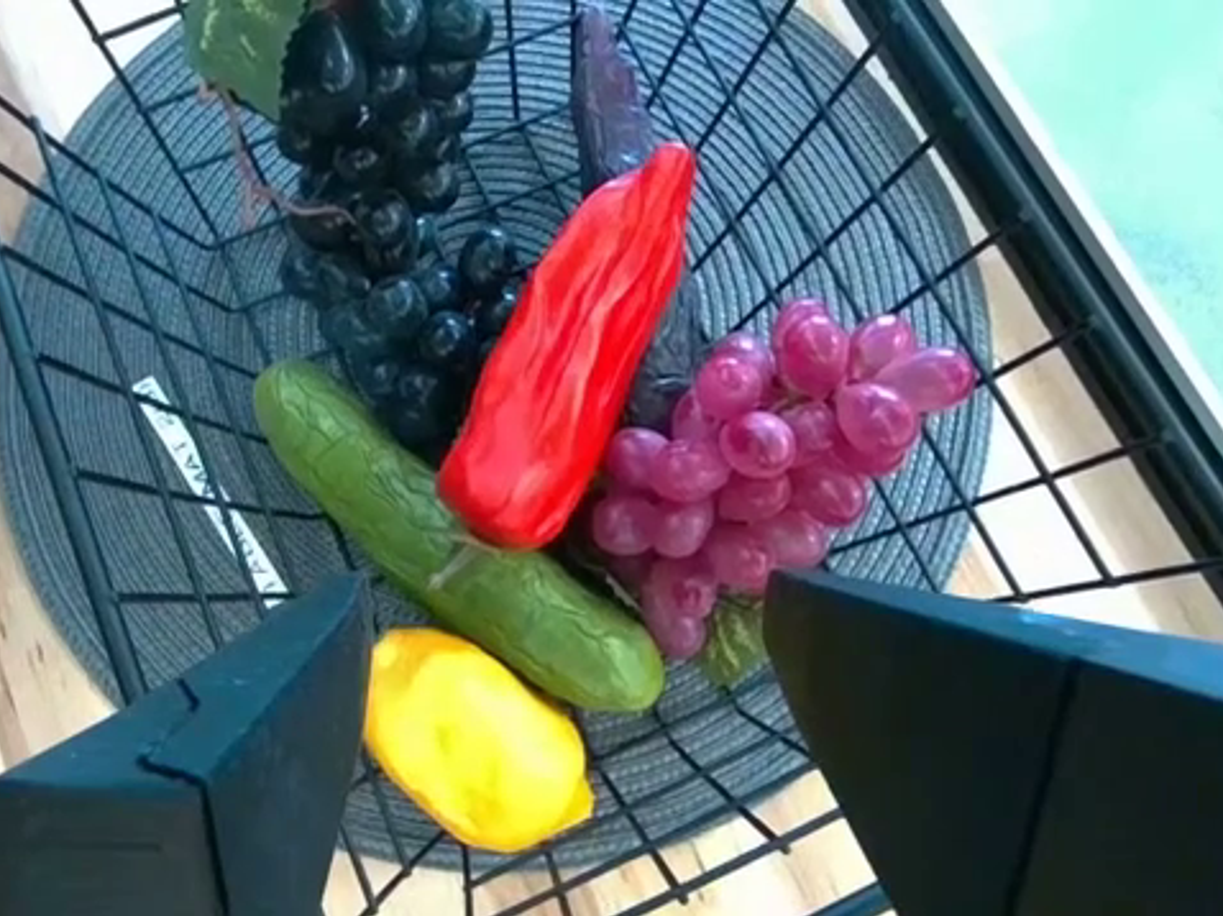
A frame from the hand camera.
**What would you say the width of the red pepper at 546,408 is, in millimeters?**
38 mm

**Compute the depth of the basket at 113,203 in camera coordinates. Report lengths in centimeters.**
31.2 cm

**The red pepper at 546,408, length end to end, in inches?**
4.9 in

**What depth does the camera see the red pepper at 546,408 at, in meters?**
0.229 m

